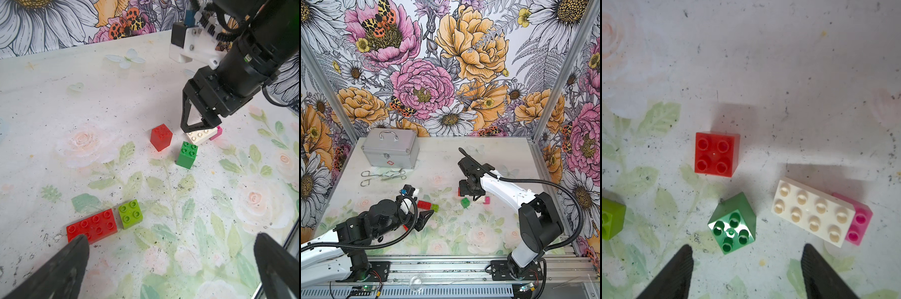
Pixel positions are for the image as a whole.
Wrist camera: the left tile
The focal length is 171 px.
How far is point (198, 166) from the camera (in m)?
0.360
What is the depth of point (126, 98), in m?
0.435
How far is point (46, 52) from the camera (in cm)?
47.7
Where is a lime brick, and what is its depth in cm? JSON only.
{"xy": [131, 213], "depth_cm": 26.4}
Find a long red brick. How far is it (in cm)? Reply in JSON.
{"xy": [93, 225], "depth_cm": 24.7}
